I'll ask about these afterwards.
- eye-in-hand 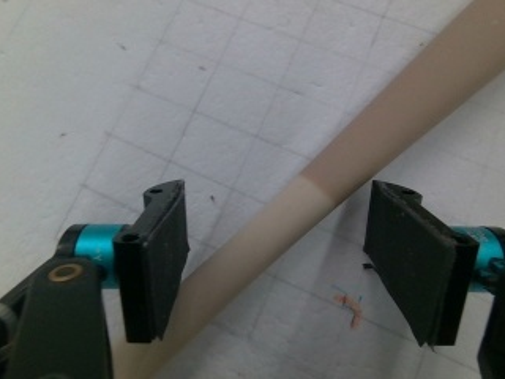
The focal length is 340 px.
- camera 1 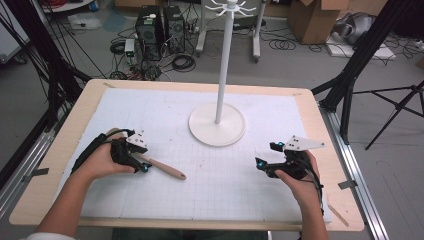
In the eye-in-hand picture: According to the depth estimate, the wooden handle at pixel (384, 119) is 102 mm from the camera.
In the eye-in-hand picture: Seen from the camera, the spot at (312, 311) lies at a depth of 104 mm.
